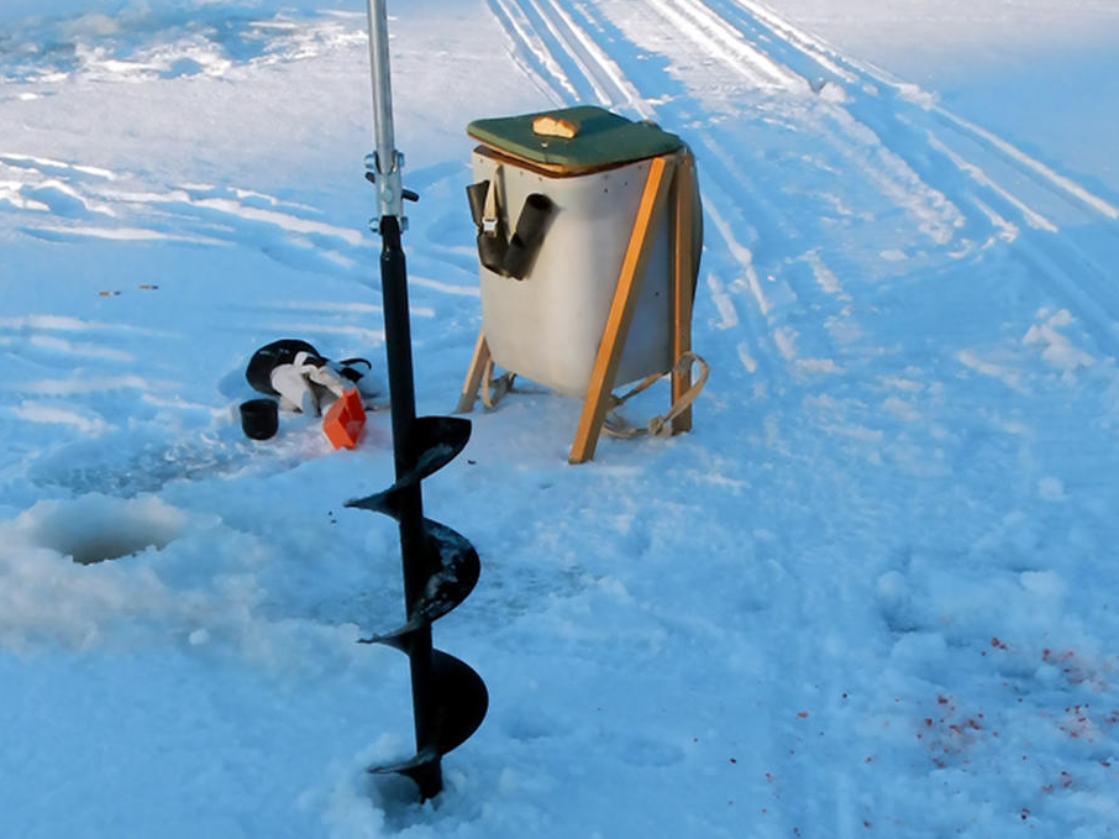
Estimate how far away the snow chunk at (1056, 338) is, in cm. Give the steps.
Endpoints: (1035, 318), (1093, 363)
True span ≈ 27.0 cm
Span in pixels = √((1093 - 1035)² + (363 - 318)²) = 73 px
Focal length ≈ 1370 px
Distance = focal length × true span / span in pixels = 1370 × 27.0 / 73 = 506.7 cm
